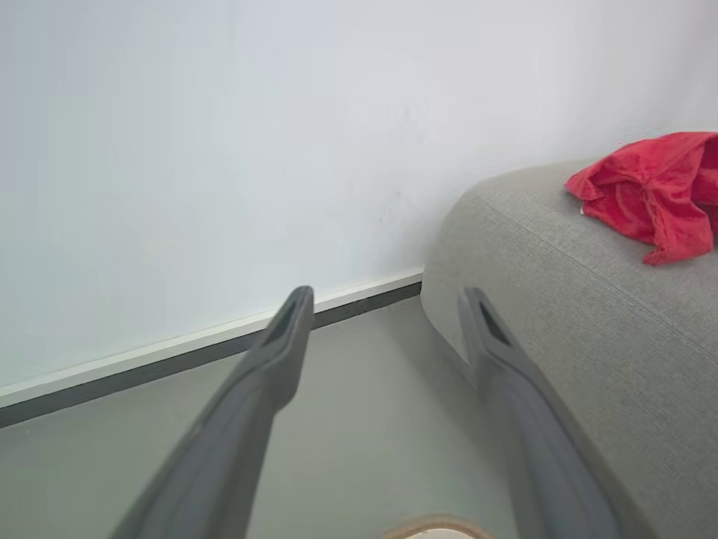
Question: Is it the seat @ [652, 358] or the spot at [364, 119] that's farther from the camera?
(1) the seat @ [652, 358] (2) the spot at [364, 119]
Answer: (2) the spot at [364, 119]

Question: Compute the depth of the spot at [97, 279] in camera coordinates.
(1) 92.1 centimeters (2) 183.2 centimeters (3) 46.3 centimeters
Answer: (3) 46.3 centimeters

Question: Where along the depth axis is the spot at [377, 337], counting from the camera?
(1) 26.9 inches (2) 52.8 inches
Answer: (1) 26.9 inches

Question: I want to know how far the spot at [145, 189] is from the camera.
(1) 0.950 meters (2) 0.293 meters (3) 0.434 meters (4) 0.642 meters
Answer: (3) 0.434 meters

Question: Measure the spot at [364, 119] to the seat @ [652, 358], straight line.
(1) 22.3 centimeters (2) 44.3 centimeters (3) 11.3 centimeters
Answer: (2) 44.3 centimeters

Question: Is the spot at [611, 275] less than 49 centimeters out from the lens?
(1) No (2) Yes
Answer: (2) Yes

